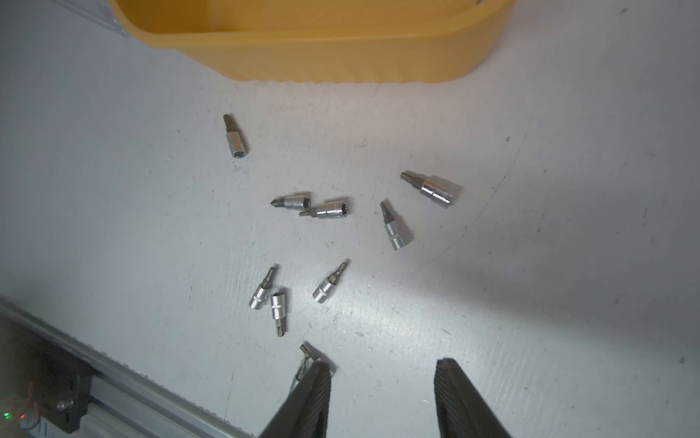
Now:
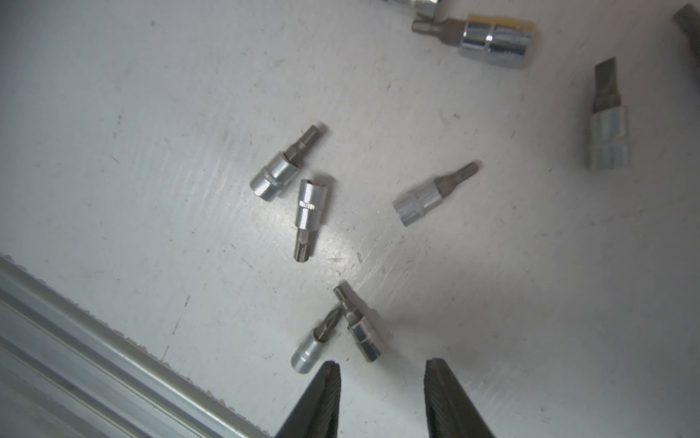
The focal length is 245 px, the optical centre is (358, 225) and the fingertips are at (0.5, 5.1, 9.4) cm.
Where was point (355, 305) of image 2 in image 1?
[312, 353]
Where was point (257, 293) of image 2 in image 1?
[265, 361]
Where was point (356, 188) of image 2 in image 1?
[299, 289]
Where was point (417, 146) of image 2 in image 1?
[319, 261]
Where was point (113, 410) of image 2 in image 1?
out of view
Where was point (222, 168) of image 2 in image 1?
[238, 298]
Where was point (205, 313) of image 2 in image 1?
[242, 381]
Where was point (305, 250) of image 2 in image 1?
[281, 329]
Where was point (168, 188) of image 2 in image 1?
[215, 315]
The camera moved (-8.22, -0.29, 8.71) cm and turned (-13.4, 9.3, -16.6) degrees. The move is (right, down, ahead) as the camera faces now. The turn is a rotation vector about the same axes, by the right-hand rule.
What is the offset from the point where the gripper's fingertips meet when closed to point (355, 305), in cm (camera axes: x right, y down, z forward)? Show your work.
Same point in image 1: (312, 353)
Lens distortion: small
With the camera's turn undone = (312, 353) rotated by (13.4, -9.3, 16.6) degrees = (249, 269)
Shift in x = 249 − 355 = -106 px
Pixels from centre = 249 − 358 = -109 px
Depth = (focal length × move right − pixels from centre × move ahead) ÷ shift = (245 × (-8.22) − (-109) × 8.71) ÷ (-106) = (-2013.9 − (-949.39)) ÷ (-106) = -1064.51 ÷ (-106) = 10.0 cm
Right of the camera ≈ -0.1 cm
Down from the camera ≈ 3.1 cm
Offset = (right, down, depth) − fingertips = (-0.1, 3.1, 10.0) − (0.5, 5.1, 9.4) = (-0.6, -2.0, 0.6) cm
Is that point where the fingertips would close? maybe
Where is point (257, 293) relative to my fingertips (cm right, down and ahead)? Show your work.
Same point in image 1: (265, 361)
Lens distortion: small
With the camera's turn undone = (265, 361) rotated by (13.4, -9.3, 16.6) degrees = (199, 266)
Shift in x = 199 − 257 = -58 px
Pixels from centre = 199 − 358 = -159 px
Depth = (focal length × move right − pixels from centre × move ahead) ÷ shift = (245 × (-8.22) − (-159) × 8.71) ÷ (-58) = (-2013.9 − (-1384.89)) ÷ (-58) = -629.01 ÷ (-58) = 10.8 cm
Right of the camera ≈ -4.5 cm
Down from the camera ≈ 2.8 cm
Offset = (right, down, depth) − fingertips = (-4.5, 2.8, 10.8) − (0.5, 5.1, 9.4) = (-5.0, -2.3, 1.4) cm
Is that point where the fingertips would close? no
